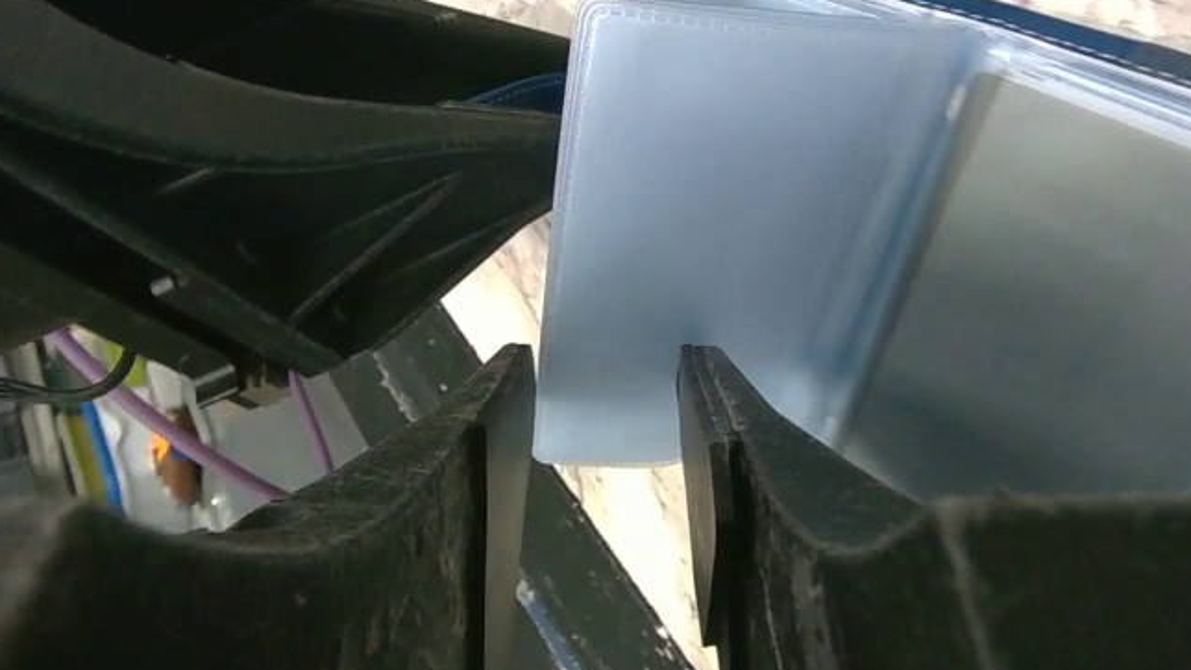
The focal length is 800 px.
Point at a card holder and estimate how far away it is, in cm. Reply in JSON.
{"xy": [757, 123], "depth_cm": 13.0}
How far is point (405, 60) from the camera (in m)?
0.178
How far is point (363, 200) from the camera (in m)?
0.161
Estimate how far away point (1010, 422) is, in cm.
13.2
